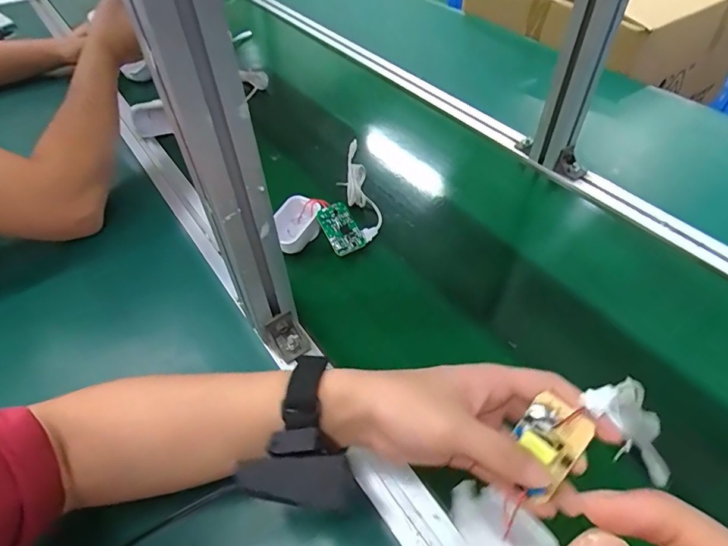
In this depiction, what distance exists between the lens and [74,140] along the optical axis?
0.55 meters

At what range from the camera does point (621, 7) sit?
1.538 feet

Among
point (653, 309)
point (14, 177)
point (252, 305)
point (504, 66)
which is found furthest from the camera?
point (504, 66)

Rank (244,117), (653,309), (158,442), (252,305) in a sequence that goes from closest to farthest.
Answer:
(244,117) < (158,442) < (252,305) < (653,309)

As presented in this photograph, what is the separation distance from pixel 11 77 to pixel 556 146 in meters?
1.01

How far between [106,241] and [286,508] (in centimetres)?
39.7

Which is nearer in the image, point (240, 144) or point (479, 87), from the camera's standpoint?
point (240, 144)

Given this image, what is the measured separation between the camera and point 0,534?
0.24m

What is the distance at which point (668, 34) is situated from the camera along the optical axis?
0.79 m

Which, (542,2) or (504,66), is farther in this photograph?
(504,66)

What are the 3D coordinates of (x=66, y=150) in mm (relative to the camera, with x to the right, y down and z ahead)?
(-372, -153, 551)

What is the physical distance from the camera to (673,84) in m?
0.92

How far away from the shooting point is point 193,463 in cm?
30.6

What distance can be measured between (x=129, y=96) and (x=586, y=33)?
621 millimetres

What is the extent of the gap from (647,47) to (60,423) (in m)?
1.00

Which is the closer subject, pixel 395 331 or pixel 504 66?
pixel 395 331

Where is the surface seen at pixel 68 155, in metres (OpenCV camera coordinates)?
(-0.373, -0.148, 0.557)

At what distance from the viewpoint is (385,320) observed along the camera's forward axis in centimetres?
53.0

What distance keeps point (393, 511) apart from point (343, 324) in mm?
208

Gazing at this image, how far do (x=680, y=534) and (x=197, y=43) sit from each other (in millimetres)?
294

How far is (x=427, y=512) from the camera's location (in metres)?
0.33

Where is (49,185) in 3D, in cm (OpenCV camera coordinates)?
(-35.4, -9.9, 49.8)

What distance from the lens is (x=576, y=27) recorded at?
487 mm
